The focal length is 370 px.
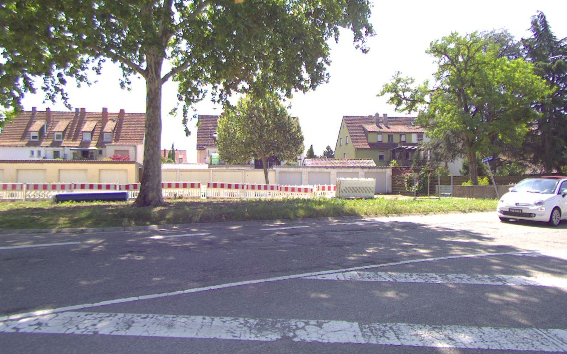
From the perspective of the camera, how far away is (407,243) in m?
8.00

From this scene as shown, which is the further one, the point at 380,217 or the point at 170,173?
the point at 170,173

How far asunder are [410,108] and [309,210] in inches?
1153

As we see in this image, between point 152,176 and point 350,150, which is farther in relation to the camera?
point 350,150

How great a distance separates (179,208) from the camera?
36.9ft

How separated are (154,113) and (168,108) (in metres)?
3.50

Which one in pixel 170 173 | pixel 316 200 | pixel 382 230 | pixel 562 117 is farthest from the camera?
pixel 562 117

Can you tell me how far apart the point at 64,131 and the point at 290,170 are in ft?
117

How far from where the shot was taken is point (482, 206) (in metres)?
16.7

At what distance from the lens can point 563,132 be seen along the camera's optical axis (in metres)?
42.6

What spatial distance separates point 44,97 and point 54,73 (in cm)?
107

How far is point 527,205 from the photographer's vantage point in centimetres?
1296

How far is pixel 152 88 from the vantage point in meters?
13.8

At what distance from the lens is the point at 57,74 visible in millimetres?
14486

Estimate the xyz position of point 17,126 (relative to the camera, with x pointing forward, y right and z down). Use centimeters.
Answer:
(5117, -3825, -694)

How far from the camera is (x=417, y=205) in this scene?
15.2 metres

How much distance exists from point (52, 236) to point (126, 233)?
1.53m

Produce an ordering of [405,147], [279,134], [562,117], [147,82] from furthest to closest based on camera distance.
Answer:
[405,147]
[562,117]
[279,134]
[147,82]

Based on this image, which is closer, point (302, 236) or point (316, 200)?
point (302, 236)

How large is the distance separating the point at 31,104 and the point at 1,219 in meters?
53.7

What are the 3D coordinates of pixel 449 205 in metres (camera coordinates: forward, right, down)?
(15.96, 6.88, 1.12)

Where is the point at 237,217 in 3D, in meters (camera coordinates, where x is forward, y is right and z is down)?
(11.31, -1.41, 1.18)

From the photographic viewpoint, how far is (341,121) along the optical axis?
62738 mm
